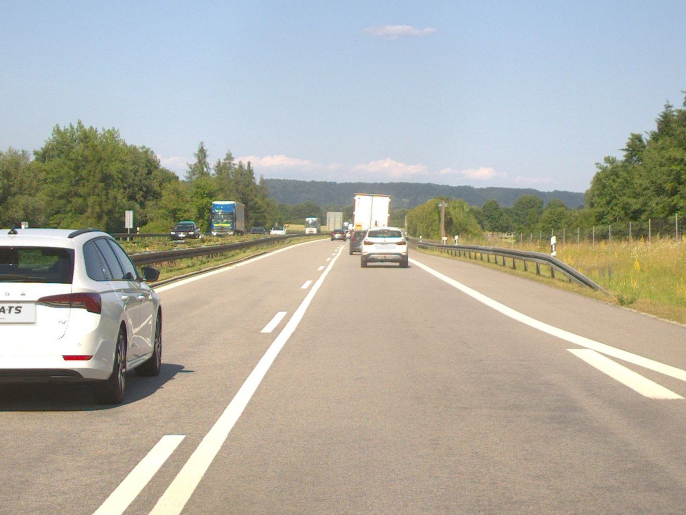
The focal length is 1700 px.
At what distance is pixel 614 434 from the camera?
1246 centimetres

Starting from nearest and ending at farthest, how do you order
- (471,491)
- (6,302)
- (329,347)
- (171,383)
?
(471,491) < (6,302) < (171,383) < (329,347)

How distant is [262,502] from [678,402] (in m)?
6.46

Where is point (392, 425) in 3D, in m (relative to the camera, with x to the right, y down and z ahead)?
(0.38, 1.27, 13.05)

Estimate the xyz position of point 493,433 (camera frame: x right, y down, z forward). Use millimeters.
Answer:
(1104, 1282, 12518)

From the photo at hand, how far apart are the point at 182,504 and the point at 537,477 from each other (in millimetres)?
2272

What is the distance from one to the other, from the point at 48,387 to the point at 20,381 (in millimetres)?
221

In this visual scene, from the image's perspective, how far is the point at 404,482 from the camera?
10194mm

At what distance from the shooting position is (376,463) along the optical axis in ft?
35.9

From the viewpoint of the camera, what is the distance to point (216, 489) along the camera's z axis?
32.4 feet

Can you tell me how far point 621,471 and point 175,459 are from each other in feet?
9.35

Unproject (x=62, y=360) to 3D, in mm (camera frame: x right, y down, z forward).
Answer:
(-1877, 687, 11413)

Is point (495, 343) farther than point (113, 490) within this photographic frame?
Yes

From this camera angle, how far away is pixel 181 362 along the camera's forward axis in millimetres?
18599

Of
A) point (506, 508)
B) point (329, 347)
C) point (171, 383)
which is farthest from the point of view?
point (329, 347)

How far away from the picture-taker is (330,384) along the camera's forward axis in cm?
1618

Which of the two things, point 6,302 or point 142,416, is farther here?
point 142,416

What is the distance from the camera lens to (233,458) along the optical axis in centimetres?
1114

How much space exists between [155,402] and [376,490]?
198 inches

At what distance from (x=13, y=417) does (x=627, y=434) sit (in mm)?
4777

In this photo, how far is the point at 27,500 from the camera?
30.8ft

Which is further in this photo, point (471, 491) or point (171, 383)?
point (171, 383)

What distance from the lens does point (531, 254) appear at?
58.3m
